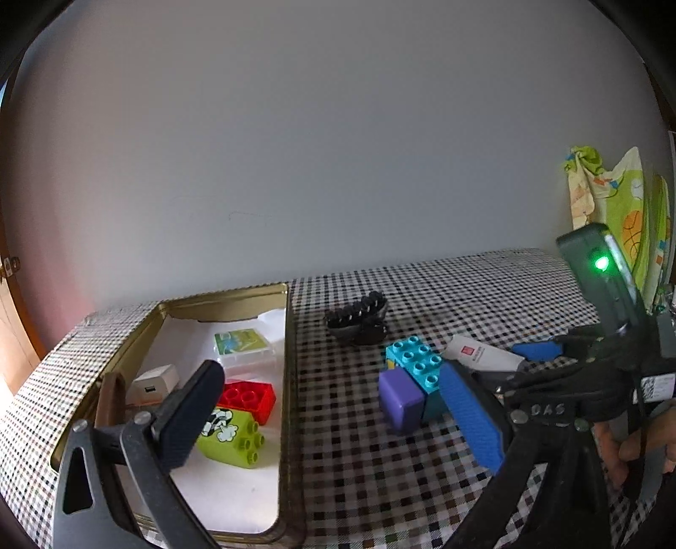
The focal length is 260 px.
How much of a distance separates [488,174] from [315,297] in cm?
43.2

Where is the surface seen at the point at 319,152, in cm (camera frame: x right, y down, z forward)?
(-2.0, -22.9, 39.4)

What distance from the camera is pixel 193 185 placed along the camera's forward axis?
1.280ft

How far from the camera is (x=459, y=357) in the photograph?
198 millimetres

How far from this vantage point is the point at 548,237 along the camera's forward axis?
50.1cm

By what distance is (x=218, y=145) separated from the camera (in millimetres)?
368

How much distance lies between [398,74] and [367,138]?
0.15 metres

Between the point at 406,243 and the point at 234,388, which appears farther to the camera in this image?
the point at 406,243

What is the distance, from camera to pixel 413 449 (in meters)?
0.15

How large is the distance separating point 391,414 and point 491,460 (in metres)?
0.12

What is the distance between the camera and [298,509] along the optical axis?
114 mm

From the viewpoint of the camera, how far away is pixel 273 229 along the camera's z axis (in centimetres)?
43.9

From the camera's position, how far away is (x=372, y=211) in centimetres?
44.3

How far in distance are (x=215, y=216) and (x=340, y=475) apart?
0.43 m

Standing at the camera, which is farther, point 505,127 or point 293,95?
point 505,127

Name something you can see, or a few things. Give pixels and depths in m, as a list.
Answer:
- purple block [399,399]: 0.154 m
- white charger [154,380]: 0.177 m
- teal brick [416,365]: 0.178 m
- green brick [233,439]: 0.131 m
- gold tin tray [287,338]: 0.222 m
- red brick [247,397]: 0.182 m

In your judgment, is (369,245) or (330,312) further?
(369,245)

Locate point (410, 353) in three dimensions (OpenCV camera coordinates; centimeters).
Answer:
(6.2, 5.1, 19.0)
